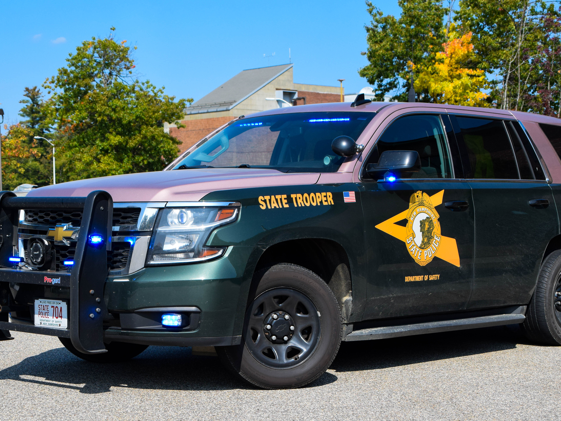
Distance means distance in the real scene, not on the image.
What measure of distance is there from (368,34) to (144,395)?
29.0m

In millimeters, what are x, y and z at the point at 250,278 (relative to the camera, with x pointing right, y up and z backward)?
(-186, -429, -4489)

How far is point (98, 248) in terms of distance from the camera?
4.33 m

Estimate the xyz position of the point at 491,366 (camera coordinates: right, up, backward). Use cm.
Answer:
(169, -125, -566)

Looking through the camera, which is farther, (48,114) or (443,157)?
(48,114)

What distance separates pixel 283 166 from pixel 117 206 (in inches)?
56.9

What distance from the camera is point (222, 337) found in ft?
14.5

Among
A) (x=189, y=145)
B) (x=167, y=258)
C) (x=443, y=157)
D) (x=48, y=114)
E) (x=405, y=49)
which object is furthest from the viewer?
(x=189, y=145)

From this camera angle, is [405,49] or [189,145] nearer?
[405,49]

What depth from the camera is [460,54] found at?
105 ft

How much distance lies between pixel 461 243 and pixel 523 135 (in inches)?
62.4

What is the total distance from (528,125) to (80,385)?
4552 mm

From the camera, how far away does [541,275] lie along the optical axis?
21.0 ft

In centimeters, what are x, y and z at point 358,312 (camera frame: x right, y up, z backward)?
(56, -73, -512)

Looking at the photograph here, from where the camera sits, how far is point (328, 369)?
559 cm

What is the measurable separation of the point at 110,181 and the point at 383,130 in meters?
2.09

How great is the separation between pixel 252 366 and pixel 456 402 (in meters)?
1.33

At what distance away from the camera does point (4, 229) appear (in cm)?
496

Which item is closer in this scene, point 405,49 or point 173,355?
point 173,355

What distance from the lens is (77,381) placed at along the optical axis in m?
5.14

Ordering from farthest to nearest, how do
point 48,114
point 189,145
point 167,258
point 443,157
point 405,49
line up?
point 189,145 > point 48,114 > point 405,49 > point 443,157 > point 167,258

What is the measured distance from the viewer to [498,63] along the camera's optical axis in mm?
32743

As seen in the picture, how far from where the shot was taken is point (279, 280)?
466 centimetres
